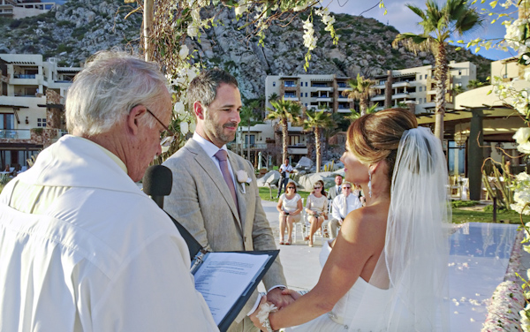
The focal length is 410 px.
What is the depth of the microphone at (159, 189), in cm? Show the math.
Edge pixels: (161, 165), (161, 208)
True span across the line of sight ≈ 19.3 cm
Apparent span = 208 - 165 = 43 px
Distance = focal length · true span / apparent span = 410 · 19.3 / 43 = 184.0 cm
